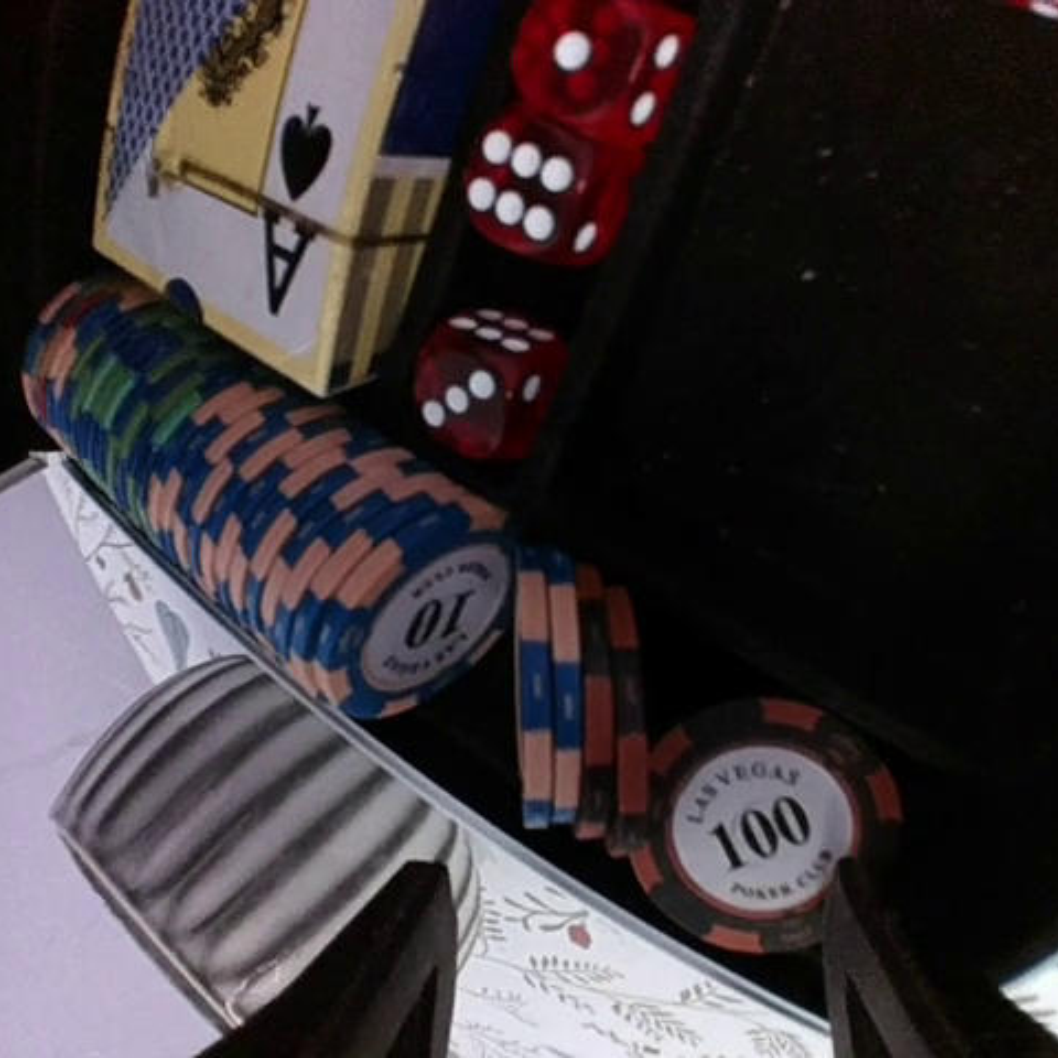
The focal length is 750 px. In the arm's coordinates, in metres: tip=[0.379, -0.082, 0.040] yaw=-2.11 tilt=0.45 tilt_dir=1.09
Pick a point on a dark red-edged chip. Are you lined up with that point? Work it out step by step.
Dark red-edged chip: at (770, 792)
Where the gripper would land: (657, 873)
Gap right in the image ~ 0.012 m
Gap up in the image ~ 0.012 m
Image right, in the arm's axes = (cos(yaw), sin(yaw)) = (cos(-2.11), sin(-2.11)) = (-0.513, -0.858)
Image up, in the arm's axes = (-sin(yaw), cos(yaw)) = (0.858, -0.513)
Move = gap right * image right + gap up * image up = 0.012 * (-0.513, -0.858) + 0.012 * (0.858, -0.513) = (0.004, -0.016) m
New position = tip + move = (0.379, -0.082) + (0.004, -0.016) = (0.383, -0.098) m
Length of the move = sqrt(0.004**2 + (-0.016)**2) = 0.016 m
Lined up (within 0.02 m)? 0.016 < 0.02, so yes
